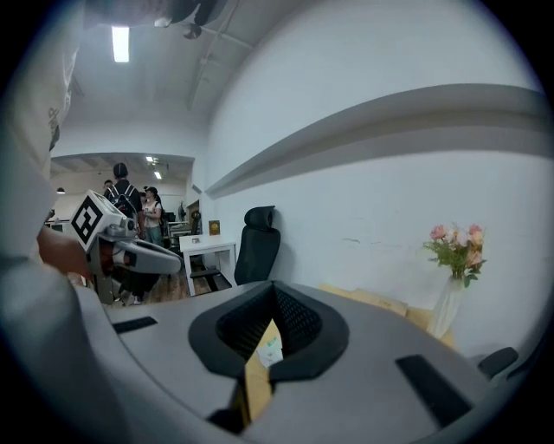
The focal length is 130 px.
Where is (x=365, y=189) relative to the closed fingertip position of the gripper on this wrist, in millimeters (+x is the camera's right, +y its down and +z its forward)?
(382, -177, 378)

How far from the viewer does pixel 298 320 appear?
2.78 inches

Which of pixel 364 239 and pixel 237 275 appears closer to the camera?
pixel 364 239

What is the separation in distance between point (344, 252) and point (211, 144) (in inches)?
92.35

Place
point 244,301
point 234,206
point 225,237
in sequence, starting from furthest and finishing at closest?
point 225,237 → point 234,206 → point 244,301

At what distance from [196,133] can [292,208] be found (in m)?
2.633

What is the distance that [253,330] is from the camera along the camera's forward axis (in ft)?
0.245

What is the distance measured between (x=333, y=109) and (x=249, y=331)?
63.6cm

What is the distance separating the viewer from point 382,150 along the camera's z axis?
0.411 meters

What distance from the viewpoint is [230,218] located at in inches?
63.60

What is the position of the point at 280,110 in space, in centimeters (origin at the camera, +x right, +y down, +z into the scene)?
(1.8, -61.5, 62.1)

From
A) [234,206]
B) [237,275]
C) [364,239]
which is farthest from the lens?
[234,206]

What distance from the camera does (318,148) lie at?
2.100ft

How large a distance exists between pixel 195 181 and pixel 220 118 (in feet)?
3.979

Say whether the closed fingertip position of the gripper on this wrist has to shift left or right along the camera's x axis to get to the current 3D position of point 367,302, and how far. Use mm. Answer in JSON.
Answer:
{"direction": "right", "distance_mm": 350}

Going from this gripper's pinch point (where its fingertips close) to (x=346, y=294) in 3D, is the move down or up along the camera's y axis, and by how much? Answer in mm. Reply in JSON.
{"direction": "down", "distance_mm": 301}

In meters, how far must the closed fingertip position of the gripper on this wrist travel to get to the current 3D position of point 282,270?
0.862

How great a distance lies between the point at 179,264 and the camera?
0.168 m

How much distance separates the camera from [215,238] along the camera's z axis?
1.705m

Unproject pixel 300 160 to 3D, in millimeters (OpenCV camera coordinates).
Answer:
(143, -345, 735)

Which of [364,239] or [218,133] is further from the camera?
[218,133]

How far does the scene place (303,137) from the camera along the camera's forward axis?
23.39 inches

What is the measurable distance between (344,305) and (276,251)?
67.0 cm

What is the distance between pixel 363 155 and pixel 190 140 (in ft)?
9.289

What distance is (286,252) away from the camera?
0.866 meters

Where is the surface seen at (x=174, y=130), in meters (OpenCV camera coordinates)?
(-1.910, -1.650, 1.796)

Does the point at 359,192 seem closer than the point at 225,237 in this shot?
Yes
